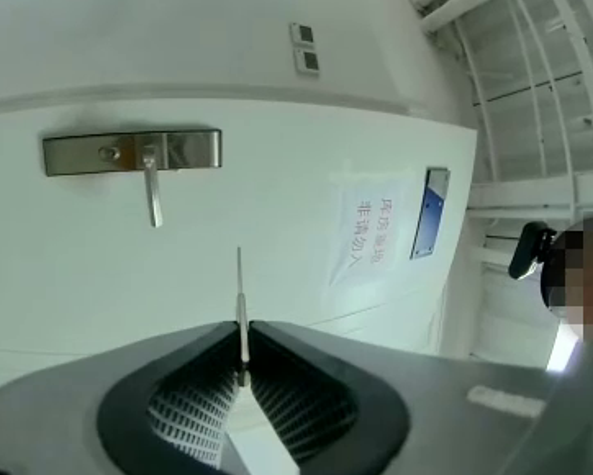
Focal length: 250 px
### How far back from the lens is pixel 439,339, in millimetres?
1190mm

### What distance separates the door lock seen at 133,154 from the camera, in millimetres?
347mm

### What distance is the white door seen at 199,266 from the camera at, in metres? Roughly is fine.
0.49m

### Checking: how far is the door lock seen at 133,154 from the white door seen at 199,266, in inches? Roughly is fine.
10in

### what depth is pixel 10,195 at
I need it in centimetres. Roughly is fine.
26cm

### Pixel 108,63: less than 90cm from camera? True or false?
true

